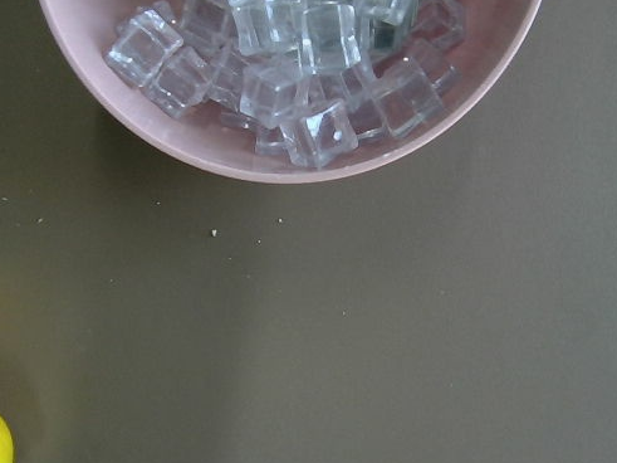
How far is the point at 327,122 from me, looking through this camera?

around 9.5 inches

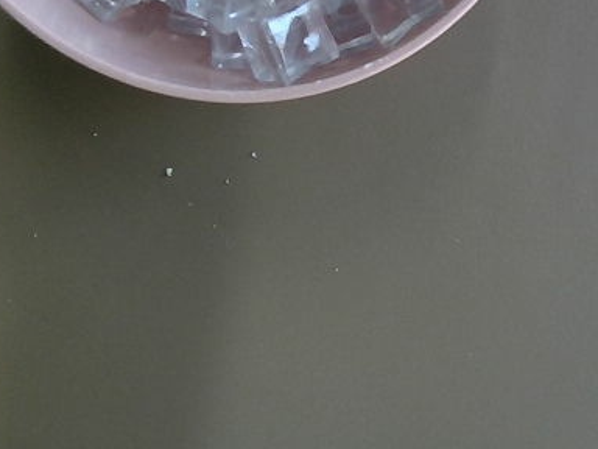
How far is the point at 449,45 from me, looking through this camera?

around 11.9 inches

